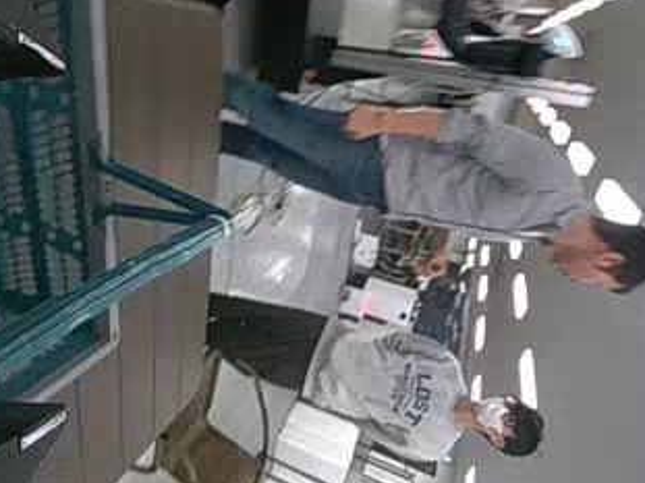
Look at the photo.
Query: Determine the additional camera distance of the point at [424, 436] over the point at [347, 168]. Measure in feet.
Result: approx. 1.5 ft
Query: Determine the additional camera distance of the point at [629, 316] over the point at [245, 189]. Measure in feet.
Result: approx. 2.8 ft
Query: Determine the additional camera distance of the point at [233, 345] over the handle @ [113, 285]. Measure in feet.
Result: approx. 6.1 ft
